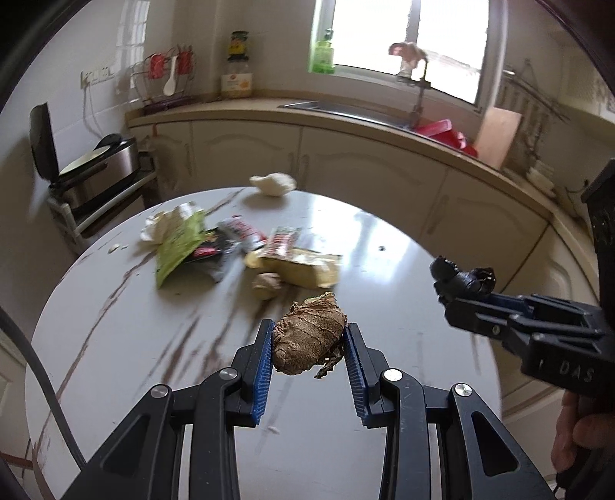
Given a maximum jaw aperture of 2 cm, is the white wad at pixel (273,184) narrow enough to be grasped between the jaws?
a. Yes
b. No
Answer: b
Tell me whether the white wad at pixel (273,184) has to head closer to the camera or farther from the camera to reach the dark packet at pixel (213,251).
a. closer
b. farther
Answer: a
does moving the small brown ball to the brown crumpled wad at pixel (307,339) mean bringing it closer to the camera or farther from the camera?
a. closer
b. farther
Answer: a
